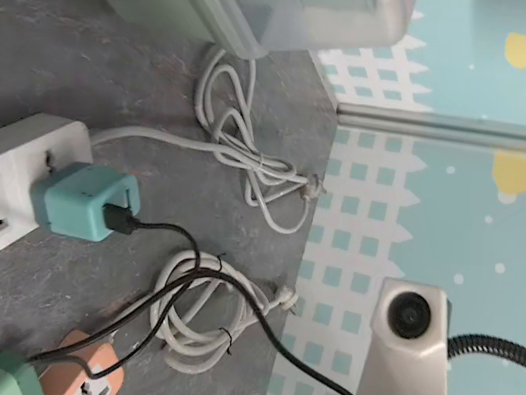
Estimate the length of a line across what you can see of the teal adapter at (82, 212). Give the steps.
True size ~ 4.3 cm
Endpoints: (78, 239), (91, 164)
Size in the image = sqrt((91 - 78)**2 + (239 - 164)**2) = 76 px
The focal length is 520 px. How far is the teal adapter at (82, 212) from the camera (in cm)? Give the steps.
Depth = focal length * true size / size in the image = 520 * 4.3 / 76 = 29.4 cm
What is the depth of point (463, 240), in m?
0.84
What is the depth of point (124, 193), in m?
0.30
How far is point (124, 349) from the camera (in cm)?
45.0
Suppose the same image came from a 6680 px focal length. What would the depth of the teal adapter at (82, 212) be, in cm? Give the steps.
Depth = focal length * true size / size in the image = 6680 * 4.3 / 76 = 377.9 cm
